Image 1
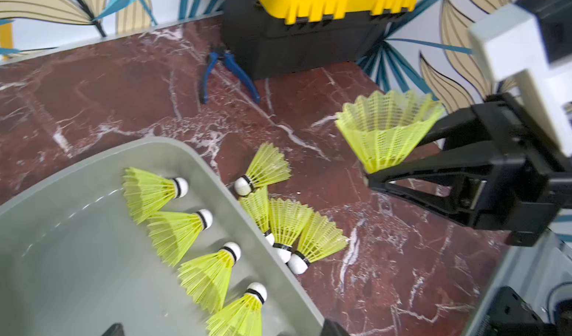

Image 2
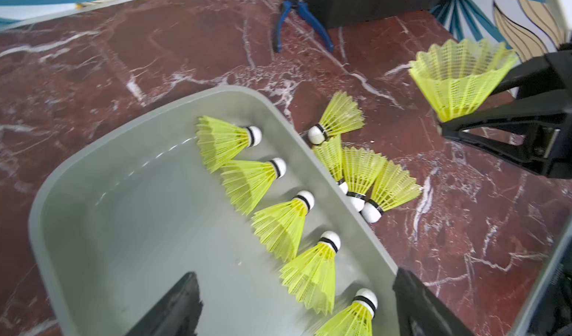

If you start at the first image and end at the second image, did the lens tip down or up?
Down
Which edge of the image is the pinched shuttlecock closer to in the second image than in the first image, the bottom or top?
Top
